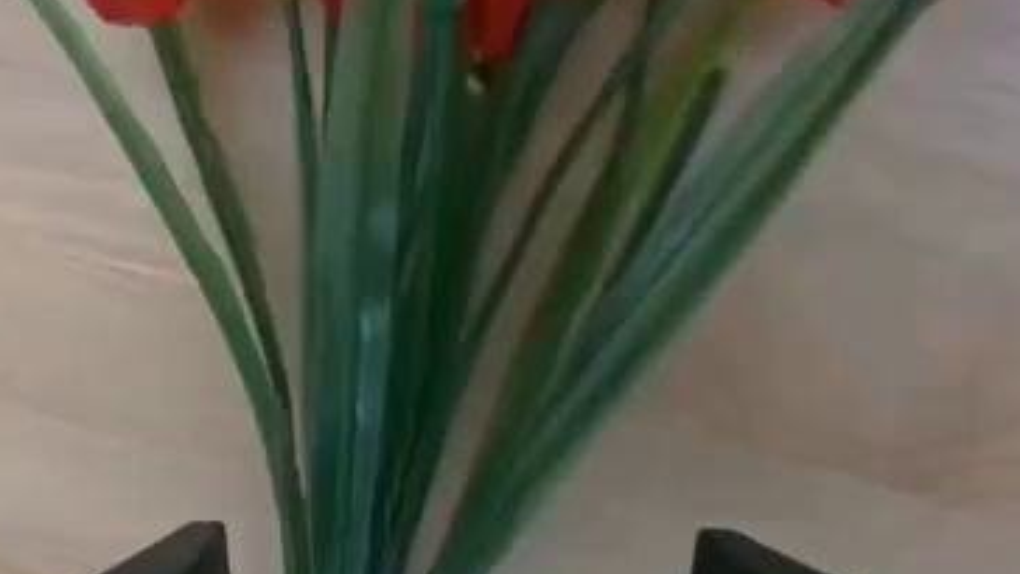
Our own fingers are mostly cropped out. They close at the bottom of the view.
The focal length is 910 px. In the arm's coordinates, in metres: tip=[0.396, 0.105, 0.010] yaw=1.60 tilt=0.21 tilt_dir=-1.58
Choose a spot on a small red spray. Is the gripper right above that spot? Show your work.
Small red spray: pixel (379, 315)
Spot straight below the gripper: (480, 513)
Error right in the picture ≈ -0.012 m
Error up in the picture ≈ 0.027 m
Picture right, in the arm's axes = (cos(yaw), sin(yaw)) = (cos(1.60), sin(1.60)) = (-0.029, 1.000)
Picture up, in the arm's axes = (-sin(yaw), cos(yaw)) = (-1.000, -0.029)
Move = error right × picture right + error up × picture up = -0.012 × (-0.029, 1.000) + 0.027 × (-1.000, -0.029) = (-0.027, -0.013) m
Target = tip + move = (0.396, 0.105) + (-0.027, -0.013) = (0.369, 0.092) m
Length of the move = √((-0.027)² + (-0.013)²) = 0.030 m
Lined up (within 0.02 m)? 0.030 ≥ 0.02, so no
